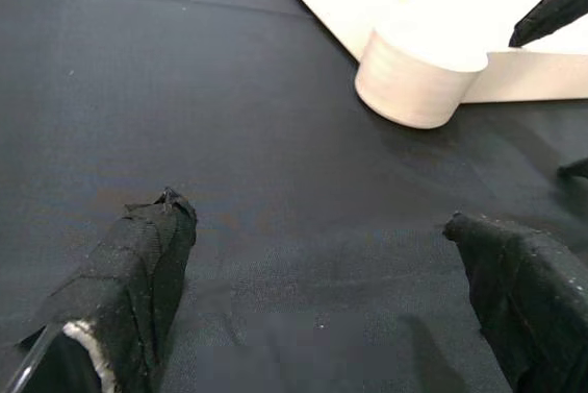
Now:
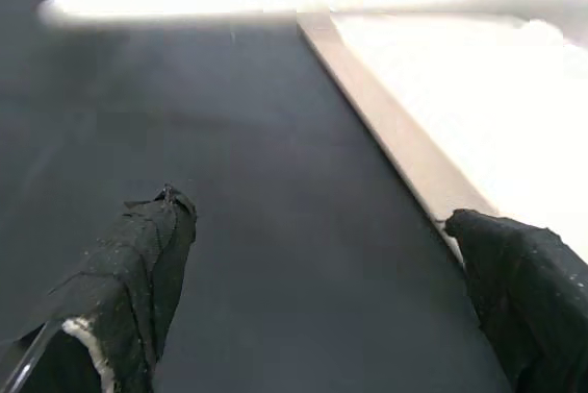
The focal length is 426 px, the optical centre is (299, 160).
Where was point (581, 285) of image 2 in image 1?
on the gripper
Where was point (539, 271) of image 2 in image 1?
on the gripper
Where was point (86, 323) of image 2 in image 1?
on the gripper
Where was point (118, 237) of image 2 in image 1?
on the gripper
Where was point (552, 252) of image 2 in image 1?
on the gripper
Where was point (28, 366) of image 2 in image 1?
on the gripper
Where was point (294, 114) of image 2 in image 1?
out of view
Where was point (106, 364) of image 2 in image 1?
on the gripper
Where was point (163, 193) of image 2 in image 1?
on the gripper
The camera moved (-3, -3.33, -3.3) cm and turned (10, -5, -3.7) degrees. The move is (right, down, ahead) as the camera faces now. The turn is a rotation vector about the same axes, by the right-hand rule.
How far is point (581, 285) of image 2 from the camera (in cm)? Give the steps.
In image 1: it moves with the camera, so can't triangulate
Depth: about 6.4 cm
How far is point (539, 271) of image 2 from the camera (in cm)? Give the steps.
In image 1: it moves with the camera, so can't triangulate
Depth: about 7.0 cm
